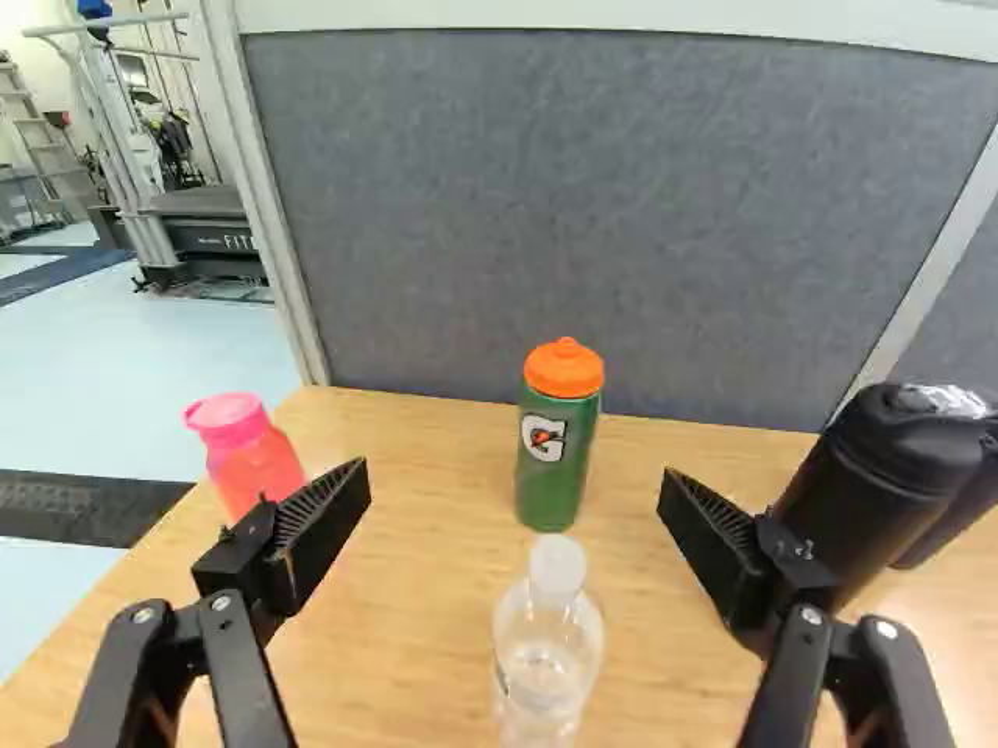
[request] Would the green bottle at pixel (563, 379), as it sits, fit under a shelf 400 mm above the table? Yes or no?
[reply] yes
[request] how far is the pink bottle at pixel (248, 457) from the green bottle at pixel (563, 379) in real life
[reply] around 273 mm
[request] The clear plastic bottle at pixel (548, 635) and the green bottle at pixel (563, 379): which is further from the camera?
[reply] the green bottle
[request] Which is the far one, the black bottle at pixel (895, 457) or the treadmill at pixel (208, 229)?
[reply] the treadmill
